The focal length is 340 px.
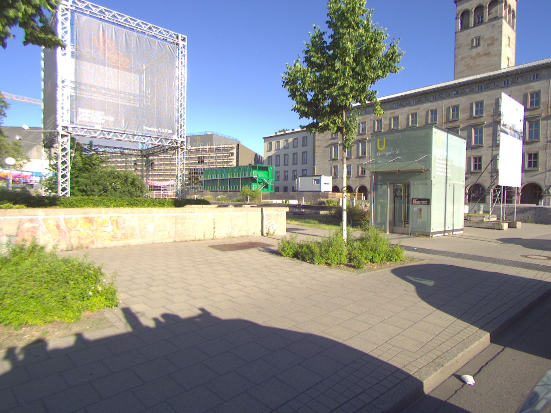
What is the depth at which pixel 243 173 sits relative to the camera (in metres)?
78.7

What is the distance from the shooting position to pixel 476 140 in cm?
5262

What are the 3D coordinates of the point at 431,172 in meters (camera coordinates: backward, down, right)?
(-13.14, -1.28, 6.07)

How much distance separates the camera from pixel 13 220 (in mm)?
7225

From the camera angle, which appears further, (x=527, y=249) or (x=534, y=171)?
(x=534, y=171)

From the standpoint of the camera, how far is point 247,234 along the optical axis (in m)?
11.1

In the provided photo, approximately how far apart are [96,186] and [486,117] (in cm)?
5545

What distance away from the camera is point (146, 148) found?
19.8m

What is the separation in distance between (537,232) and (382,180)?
8.17 meters

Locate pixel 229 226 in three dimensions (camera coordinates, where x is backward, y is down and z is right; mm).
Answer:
(-10691, 607, -1413)

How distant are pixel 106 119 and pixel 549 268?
50.9 ft

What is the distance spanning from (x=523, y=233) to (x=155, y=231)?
15618 millimetres

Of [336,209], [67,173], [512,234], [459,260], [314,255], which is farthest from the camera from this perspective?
[336,209]

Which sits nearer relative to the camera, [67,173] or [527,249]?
[527,249]

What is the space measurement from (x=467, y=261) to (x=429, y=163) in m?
6.21

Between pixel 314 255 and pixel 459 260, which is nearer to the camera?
pixel 314 255

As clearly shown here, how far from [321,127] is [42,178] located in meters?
15.3

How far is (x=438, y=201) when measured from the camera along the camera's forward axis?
43.8 feet

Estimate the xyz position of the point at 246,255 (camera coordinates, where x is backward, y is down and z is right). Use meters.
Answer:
(-7.74, 1.06, -0.66)

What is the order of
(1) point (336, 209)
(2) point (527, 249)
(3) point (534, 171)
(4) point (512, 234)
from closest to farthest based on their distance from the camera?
1. (2) point (527, 249)
2. (4) point (512, 234)
3. (1) point (336, 209)
4. (3) point (534, 171)

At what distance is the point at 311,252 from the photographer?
7.51 metres

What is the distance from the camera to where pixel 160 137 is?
52.7 ft

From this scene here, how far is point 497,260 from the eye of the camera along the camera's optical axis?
7.96 meters
